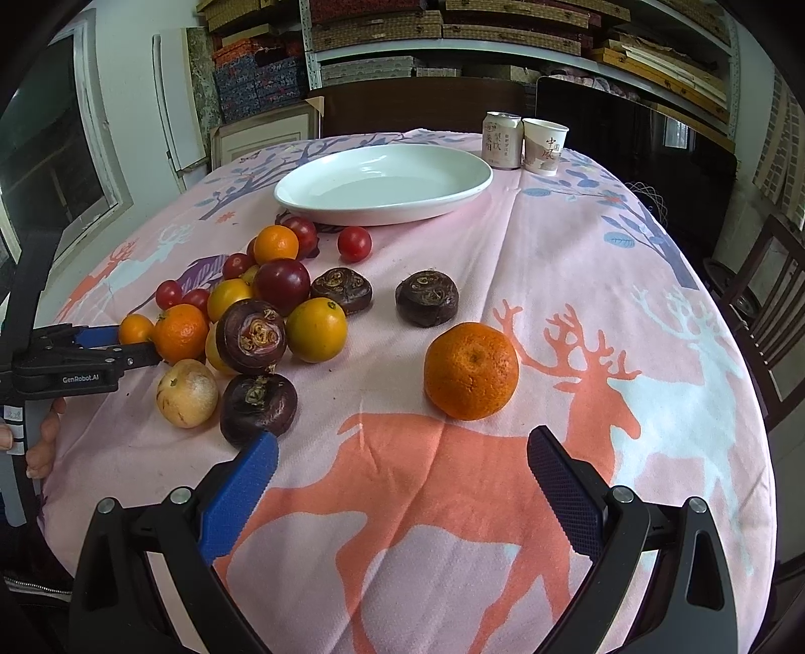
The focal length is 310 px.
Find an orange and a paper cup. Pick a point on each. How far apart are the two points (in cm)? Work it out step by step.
Orange: pixel (471, 364), depth ~ 13.1 cm
Paper cup: pixel (543, 135), depth ~ 33.8 cm
Difference across the image ~ 35.1 cm
Depth difference = 33.8 - 13.1 = 20.7 cm
Distance = sqrt(difference across the image**2 + depth difference**2) = sqrt(35.1**2 + 20.7**2) = 40.7 cm
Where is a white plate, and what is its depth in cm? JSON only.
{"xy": [398, 182], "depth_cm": 36.2}
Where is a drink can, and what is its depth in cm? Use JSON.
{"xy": [501, 128], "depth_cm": 35.9}
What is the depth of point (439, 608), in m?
0.090
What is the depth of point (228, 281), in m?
0.192
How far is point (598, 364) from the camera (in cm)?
16.7
